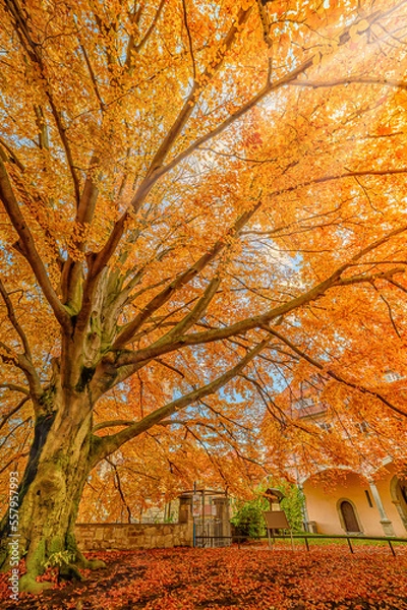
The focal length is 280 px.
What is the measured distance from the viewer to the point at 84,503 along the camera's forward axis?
32.2 ft

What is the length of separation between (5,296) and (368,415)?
6.94 m

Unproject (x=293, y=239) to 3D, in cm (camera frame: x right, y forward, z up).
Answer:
(246, 755, 179)

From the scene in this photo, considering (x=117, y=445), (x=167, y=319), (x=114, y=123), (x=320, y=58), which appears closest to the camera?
(x=320, y=58)

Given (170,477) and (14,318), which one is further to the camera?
(170,477)

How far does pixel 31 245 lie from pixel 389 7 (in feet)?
18.0

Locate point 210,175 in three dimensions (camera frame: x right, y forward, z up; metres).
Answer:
(0.16, 6.80, 3.19)

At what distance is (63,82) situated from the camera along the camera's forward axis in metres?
3.91

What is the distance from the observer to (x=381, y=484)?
48.9 ft

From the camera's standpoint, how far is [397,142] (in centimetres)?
541

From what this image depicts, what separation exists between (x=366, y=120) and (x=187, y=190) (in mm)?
4084

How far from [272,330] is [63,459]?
3.94 metres

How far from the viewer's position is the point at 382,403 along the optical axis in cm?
521

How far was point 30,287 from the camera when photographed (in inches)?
321

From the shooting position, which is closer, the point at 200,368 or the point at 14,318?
the point at 14,318

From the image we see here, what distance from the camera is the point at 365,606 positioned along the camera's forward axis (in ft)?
11.0

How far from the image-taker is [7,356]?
470cm

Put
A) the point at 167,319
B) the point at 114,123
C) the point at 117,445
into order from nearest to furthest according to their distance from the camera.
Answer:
the point at 114,123
the point at 117,445
the point at 167,319

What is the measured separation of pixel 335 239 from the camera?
7328 mm

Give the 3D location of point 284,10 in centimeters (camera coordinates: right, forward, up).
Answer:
(103, 353, 376)

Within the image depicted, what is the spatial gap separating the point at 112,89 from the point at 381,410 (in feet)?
24.4

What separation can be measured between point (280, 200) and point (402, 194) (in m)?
2.60
